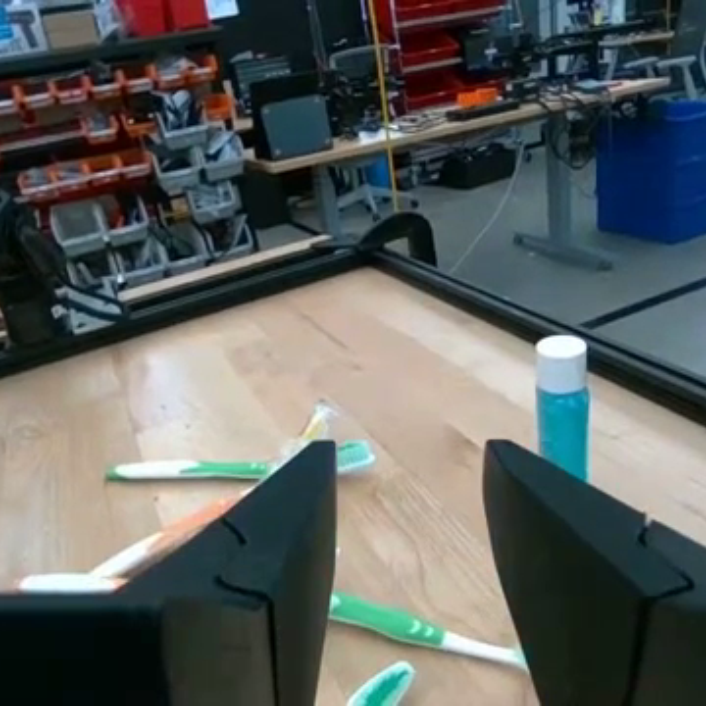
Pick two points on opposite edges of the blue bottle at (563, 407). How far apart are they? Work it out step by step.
Actual span ≈ 2.4 cm
Opposite edges: (536, 407), (589, 407)
Apparent span = 589 - 536 = 53 px
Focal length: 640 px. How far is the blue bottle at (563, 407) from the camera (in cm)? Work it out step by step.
Depth = focal length * actual span / apparent span = 640 * 2.4 / 53 = 29.0 cm
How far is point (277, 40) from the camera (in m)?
4.845
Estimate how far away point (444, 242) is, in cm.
365.1
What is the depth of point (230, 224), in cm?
230.6
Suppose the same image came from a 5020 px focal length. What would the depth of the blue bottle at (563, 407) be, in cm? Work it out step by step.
Depth = focal length * actual span / apparent span = 5020 * 2.4 / 53 = 227.3 cm
